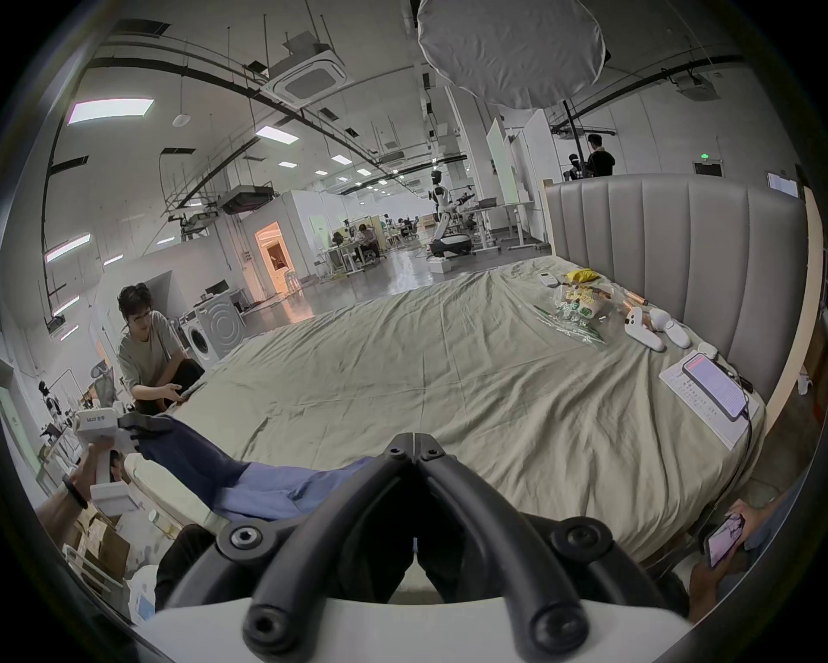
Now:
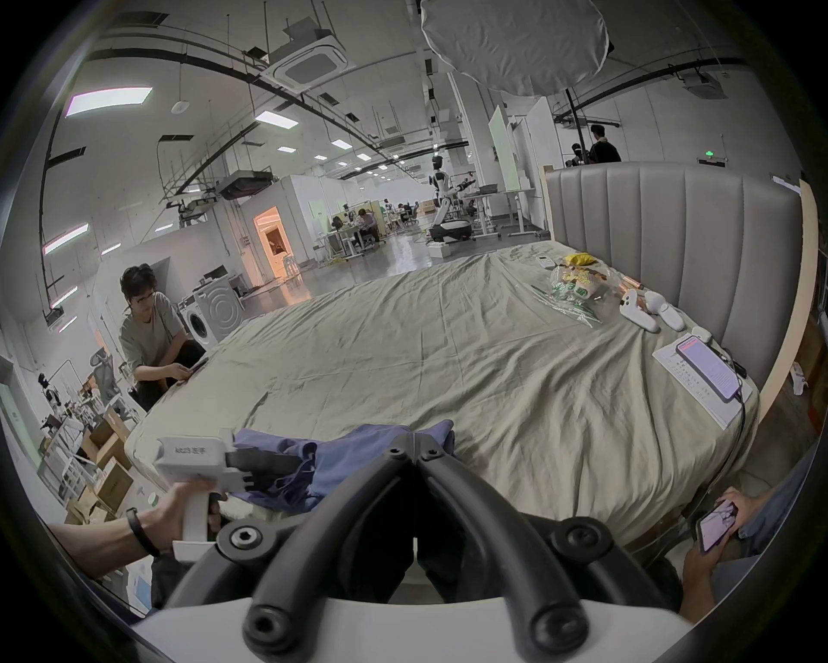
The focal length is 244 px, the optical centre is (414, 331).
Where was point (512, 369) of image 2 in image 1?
[516, 396]
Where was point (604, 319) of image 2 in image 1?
[609, 339]
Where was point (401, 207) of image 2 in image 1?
[401, 222]
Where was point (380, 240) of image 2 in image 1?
[380, 255]
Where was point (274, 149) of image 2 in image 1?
[275, 164]
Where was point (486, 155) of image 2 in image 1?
[485, 168]
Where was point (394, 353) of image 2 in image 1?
[395, 379]
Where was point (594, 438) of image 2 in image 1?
[601, 468]
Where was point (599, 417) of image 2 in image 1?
[605, 446]
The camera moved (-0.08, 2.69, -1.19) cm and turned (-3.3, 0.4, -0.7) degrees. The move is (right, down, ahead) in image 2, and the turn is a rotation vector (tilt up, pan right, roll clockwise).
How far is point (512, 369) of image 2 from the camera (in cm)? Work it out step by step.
Match in image 1: (516, 396)
Lens distortion: too large to triangulate
Depth ~ 41.8 cm
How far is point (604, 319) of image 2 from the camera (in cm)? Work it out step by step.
Match in image 1: (609, 339)
Lens distortion: too large to triangulate
Depth ~ 44.6 cm
